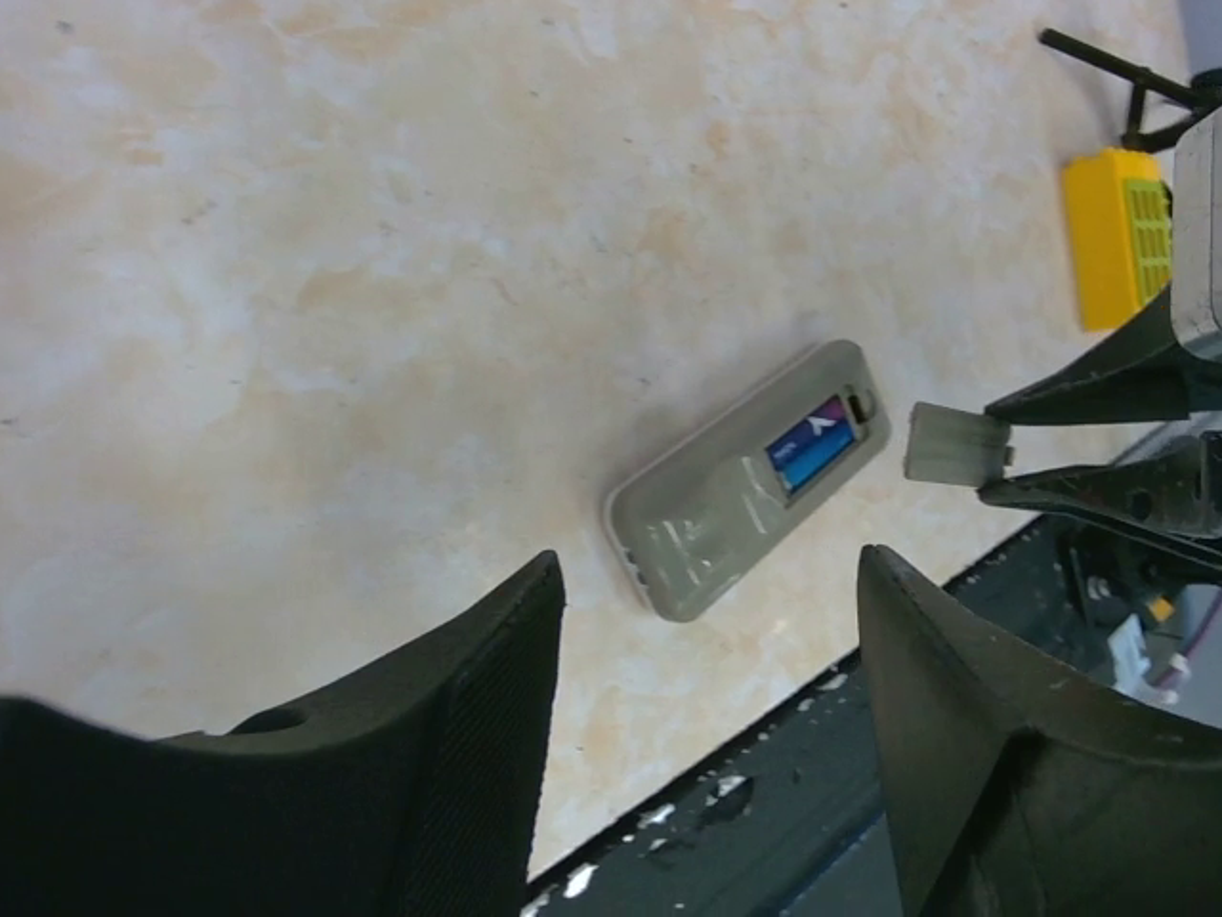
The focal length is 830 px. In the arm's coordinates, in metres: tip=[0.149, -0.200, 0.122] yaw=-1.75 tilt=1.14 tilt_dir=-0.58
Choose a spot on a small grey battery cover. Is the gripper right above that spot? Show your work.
Small grey battery cover: pixel (716, 501)
Going straight down, the gripper lands at: (459, 561)
Offset right in the picture: about 0.078 m
Offset up in the picture: about 0.020 m
Picture right, in the arm's axes = (cos(yaw), sin(yaw)) = (cos(-1.75), sin(-1.75)) = (-0.178, -0.984)
Picture up, in the arm's axes = (-sin(yaw), cos(yaw)) = (0.984, -0.178)
Move = offset right * picture right + offset up * picture up = 0.078 * (-0.178, -0.984) + 0.020 * (0.984, -0.178) = (0.006, -0.080) m
Target = tip + move = (0.149, -0.200) + (0.006, -0.080) = (0.155, -0.280) m
Length of the move = sqrt(0.006^2 + (-0.080)^2) = 0.080 m
Lined up (within 0.02 m)? 0.080 >= 0.02, so no
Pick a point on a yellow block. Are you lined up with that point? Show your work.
Yellow block: pixel (1116, 205)
Going straight down, the gripper lands at: (459, 561)
Offset right in the picture: about 0.360 m
Offset up in the picture: about 0.199 m
Picture right, in the arm's axes = (cos(yaw), sin(yaw)) = (cos(-1.75), sin(-1.75)) = (-0.178, -0.984)
Picture up, in the arm's axes = (-sin(yaw), cos(yaw)) = (0.984, -0.178)
Move = offset right * picture right + offset up * picture up = 0.360 * (-0.178, -0.984) + 0.199 * (0.984, -0.178) = (0.132, -0.390) m
Target = tip + move = (0.149, -0.200) + (0.132, -0.390) = (0.281, -0.590) m
Length of the move = sqrt(0.132^2 + (-0.390)^2) = 0.412 m
Lined up (within 0.02 m)? 0.412 >= 0.02, so no
